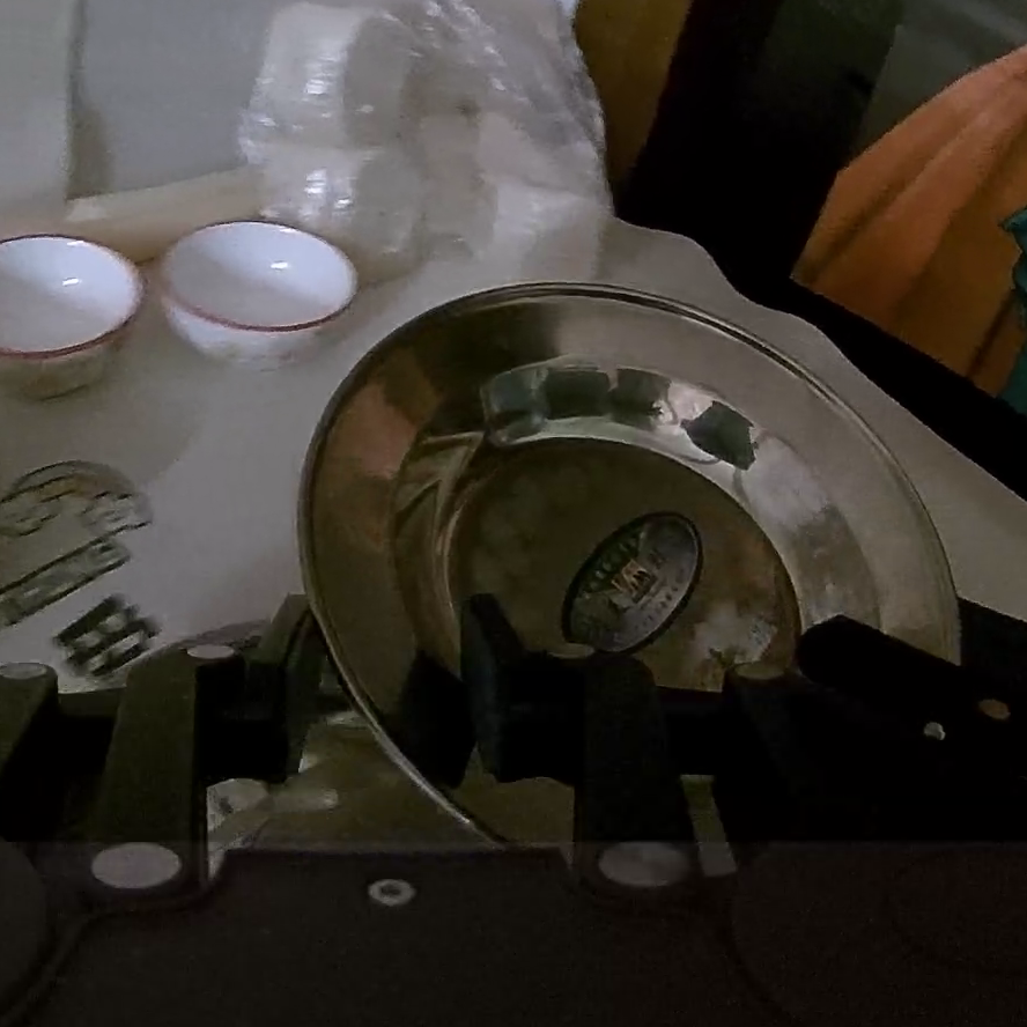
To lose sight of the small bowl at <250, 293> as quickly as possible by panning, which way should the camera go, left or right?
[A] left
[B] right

[B]

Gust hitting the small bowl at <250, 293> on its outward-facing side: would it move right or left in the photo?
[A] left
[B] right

[B]

